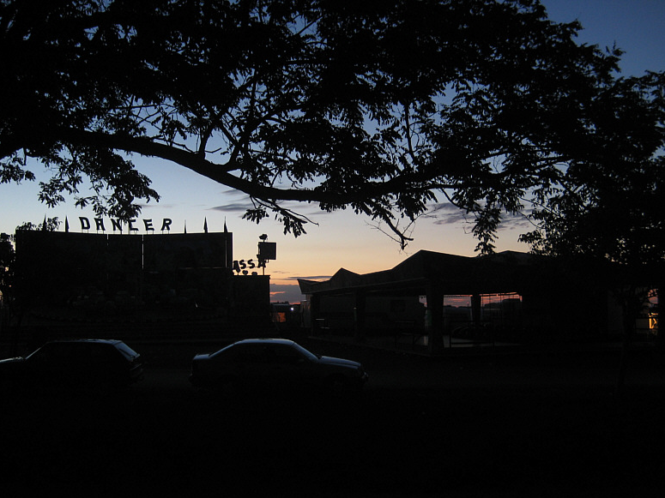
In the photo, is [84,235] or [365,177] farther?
[84,235]

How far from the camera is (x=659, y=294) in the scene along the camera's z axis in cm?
1239

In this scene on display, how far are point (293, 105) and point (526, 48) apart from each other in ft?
12.3

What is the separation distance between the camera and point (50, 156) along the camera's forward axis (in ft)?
38.5

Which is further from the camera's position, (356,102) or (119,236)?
(119,236)

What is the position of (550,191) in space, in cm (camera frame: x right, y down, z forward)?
(350, -92, 917)

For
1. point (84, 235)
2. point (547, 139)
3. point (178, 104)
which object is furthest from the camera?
point (84, 235)

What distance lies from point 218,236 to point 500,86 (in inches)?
2459

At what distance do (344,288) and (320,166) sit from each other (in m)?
22.4

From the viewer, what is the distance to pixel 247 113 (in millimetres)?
9396

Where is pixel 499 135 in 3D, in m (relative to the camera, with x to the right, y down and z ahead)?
(2.53, -1.73, 8.66)

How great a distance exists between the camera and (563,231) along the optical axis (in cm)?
1248

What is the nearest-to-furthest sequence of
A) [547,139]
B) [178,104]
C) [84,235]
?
[547,139], [178,104], [84,235]

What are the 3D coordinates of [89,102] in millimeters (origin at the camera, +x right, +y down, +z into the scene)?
(-4318, -2611, 10360)

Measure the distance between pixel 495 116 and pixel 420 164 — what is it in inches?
51.8

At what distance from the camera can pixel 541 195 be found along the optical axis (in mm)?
9340

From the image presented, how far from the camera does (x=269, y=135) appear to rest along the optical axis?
9.16m

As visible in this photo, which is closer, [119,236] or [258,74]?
[258,74]

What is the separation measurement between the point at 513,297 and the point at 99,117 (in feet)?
97.8

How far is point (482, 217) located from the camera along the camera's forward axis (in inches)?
378

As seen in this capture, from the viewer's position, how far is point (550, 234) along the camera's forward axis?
12743 millimetres

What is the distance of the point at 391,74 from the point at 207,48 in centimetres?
287

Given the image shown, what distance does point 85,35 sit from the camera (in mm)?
8830
